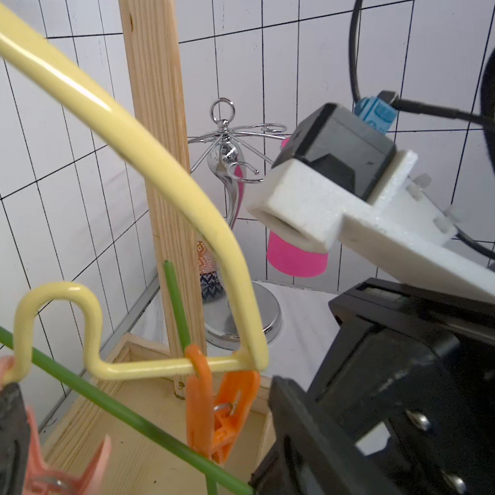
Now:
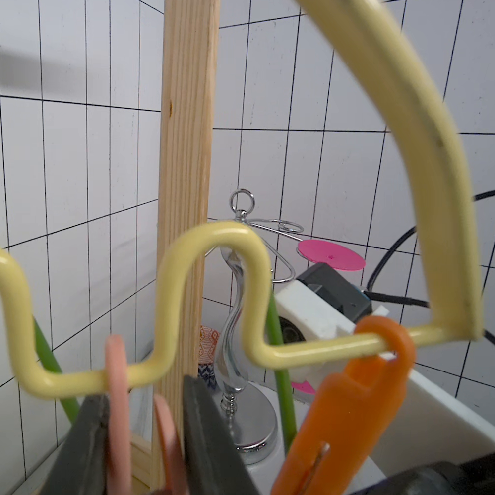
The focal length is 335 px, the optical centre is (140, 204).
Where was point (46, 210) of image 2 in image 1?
[30, 157]
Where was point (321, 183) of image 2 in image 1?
[300, 77]
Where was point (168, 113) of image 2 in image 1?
[130, 27]
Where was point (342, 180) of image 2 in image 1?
[321, 69]
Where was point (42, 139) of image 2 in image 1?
[9, 84]
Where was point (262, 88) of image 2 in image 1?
out of view
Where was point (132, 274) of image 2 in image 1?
[127, 205]
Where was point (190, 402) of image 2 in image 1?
on the gripper
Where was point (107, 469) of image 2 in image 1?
on the gripper
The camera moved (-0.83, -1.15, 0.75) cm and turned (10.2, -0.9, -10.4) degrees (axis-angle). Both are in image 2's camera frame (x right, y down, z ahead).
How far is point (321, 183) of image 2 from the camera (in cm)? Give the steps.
Same point in image 1: (300, 77)
Lens distortion: small, but non-square pixels can throw off triangulation
Depth by eye ≈ 55.2 cm
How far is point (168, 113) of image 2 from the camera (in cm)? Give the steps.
Same point in image 1: (130, 27)
Lens distortion: small, but non-square pixels can throw off triangulation
Depth by eye ≈ 29.7 cm
